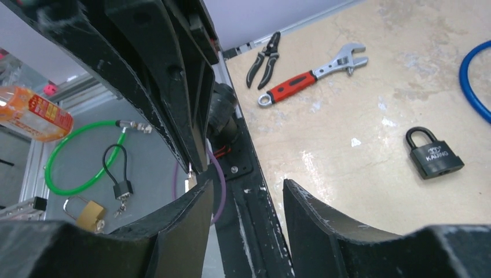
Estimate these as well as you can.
If I'm looking through this camera, how far away is the red-handled wrench?
a. 289mm b. 527mm
-> b
What length does the black padlock seen at column 435, row 159 have?
a. 88mm b. 152mm
-> a
Between the black padlock seen at column 435, row 159 and the brass padlock seen at column 89, row 220, which is nearer the lens?
a. the brass padlock b. the black padlock
-> b
What distance is the orange bottle from the camera at?
a. 1471mm b. 917mm c. 572mm d. 2359mm
-> c
100mm: is the black padlock seen at column 435, row 159 wider than that?
a. No b. Yes
-> a
